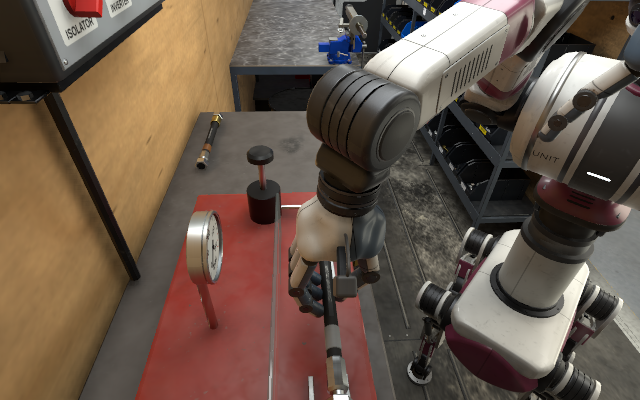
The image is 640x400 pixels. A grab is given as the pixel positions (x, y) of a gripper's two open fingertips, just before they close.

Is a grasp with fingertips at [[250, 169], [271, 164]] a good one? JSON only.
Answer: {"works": false, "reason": "too_narrow"}

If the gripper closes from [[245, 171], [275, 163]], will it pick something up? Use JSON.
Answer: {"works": true}

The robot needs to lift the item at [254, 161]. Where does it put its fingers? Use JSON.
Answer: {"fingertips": [[241, 169], [280, 166]]}

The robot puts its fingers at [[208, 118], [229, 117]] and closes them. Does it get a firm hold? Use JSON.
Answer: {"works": false, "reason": "slips"}

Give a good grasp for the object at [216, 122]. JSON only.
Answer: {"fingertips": [[199, 143], [222, 142]]}

